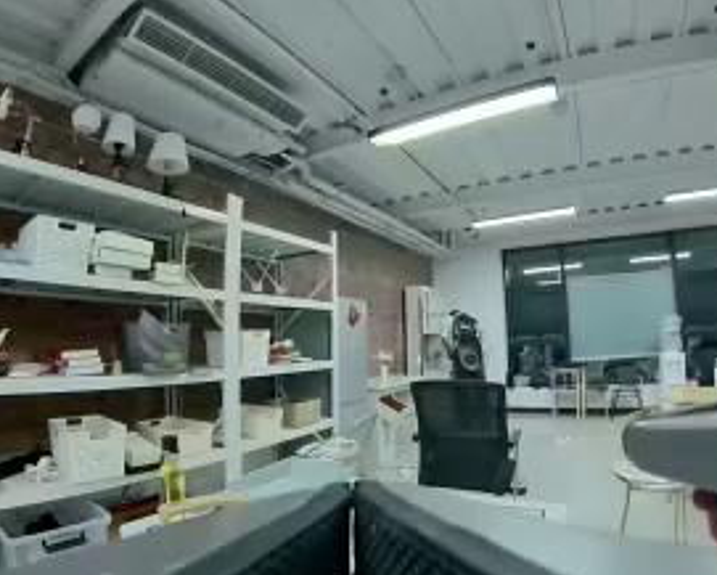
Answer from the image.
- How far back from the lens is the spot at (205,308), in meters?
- Approximately 2.666 m.
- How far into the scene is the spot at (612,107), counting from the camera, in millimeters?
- The spot at (612,107) sits about 2765 mm away.
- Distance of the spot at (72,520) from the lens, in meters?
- It's roughly 1.477 m from the lens.
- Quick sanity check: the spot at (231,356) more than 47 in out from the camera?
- Yep
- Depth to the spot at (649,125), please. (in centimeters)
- 296.4 cm from the camera.
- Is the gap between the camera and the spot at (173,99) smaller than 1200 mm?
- Nope
